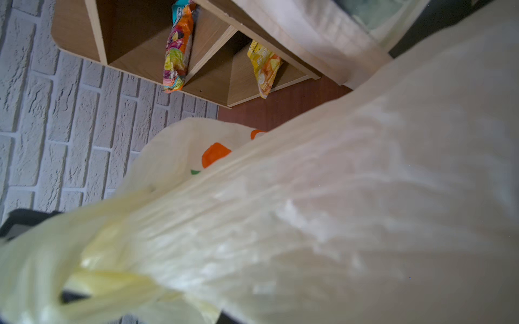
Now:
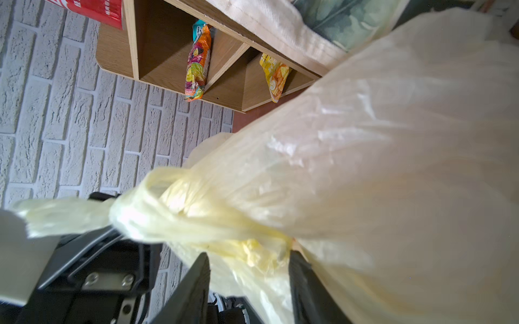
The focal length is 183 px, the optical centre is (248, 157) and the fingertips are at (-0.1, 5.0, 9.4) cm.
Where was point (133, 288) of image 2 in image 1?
out of view
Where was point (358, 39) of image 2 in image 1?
[383, 15]
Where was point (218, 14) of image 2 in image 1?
out of view
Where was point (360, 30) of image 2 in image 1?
[388, 3]
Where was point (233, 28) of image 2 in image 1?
[219, 6]
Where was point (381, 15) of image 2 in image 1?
out of view
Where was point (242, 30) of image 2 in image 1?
[229, 9]
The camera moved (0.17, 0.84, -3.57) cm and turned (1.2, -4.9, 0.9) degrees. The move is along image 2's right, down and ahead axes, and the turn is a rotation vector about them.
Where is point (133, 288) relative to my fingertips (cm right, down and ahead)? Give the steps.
Same point in image 1: out of view, so can't triangulate
Estimated depth ≈ 13.6 cm
Right of the camera ≈ -8.5 cm
Down from the camera ≈ 9.1 cm
From the fingertips = (right, down, depth) - fingertips = (-8.5, 9.1, 13.6) - (-0.1, 5.0, 9.4) = (-8.4, 4.1, 4.2) cm
Would the fingertips close on that exact spot? no
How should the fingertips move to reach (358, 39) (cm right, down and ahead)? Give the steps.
Same point in image 1: (383, 15)
Lens distortion: small
With the camera's turn undone = (383, 15) rotated by (-1.2, 4.9, -0.9) degrees = (404, 9)
Disparity in x = 404 - 358 = 46 px
Pixels from centre = 404 - 248 = 156 px
Depth = (focal length · move right - pixels from centre · move ahead) / disparity = (183 · 0.17 - 156 · (-3.57)) / 46 = (31.11 - (-556.92)) / 46 = 588.03 / 46 = 12.8 cm
Right of the camera ≈ 7.7 cm
Down from the camera ≈ -7.8 cm
From the fingertips = (right, down, depth) - fingertips = (7.7, -7.8, 12.8) - (-0.1, 5.0, 9.4) = (7.8, -12.8, 3.4) cm
Would the fingertips close on that exact spot? no
